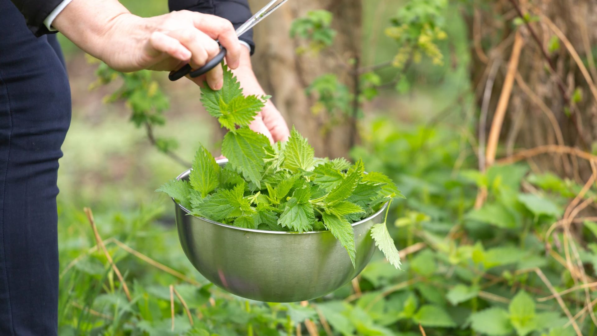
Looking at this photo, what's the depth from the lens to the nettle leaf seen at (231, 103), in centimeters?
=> around 74 centimeters
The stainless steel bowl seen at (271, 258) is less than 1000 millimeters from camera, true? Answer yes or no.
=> yes
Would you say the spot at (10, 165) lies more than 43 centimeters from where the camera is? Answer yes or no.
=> yes
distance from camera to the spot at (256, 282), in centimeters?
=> around 73 centimeters
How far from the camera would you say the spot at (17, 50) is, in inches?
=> around 30 inches
